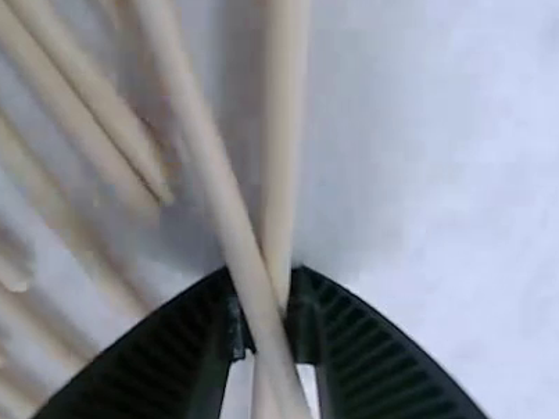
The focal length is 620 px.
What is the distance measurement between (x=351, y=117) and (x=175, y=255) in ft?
0.143

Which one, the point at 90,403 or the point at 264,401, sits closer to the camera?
the point at 90,403

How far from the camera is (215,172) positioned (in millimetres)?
108

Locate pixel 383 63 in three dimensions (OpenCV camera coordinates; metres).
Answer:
(0.017, -0.024, 0.102)

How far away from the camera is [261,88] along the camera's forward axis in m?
0.105

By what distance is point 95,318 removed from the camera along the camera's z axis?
0.423 ft

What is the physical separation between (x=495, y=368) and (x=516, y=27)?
2.76 inches

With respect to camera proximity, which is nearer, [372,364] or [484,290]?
[372,364]

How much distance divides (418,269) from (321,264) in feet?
0.062

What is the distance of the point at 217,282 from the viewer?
0.119 meters

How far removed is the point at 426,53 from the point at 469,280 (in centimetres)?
4.6

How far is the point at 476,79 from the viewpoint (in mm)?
103

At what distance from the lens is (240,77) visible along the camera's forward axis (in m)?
0.105

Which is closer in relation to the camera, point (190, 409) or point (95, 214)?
point (190, 409)

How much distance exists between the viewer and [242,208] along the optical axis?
11.2 cm

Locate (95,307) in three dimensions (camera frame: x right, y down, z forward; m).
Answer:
(-0.037, 0.020, 0.128)

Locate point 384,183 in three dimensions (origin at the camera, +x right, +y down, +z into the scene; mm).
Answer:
(19, -5, 112)

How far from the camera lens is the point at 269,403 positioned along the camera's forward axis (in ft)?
0.429

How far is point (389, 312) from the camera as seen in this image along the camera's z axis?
12.5 centimetres

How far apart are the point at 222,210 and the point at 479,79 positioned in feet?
0.160
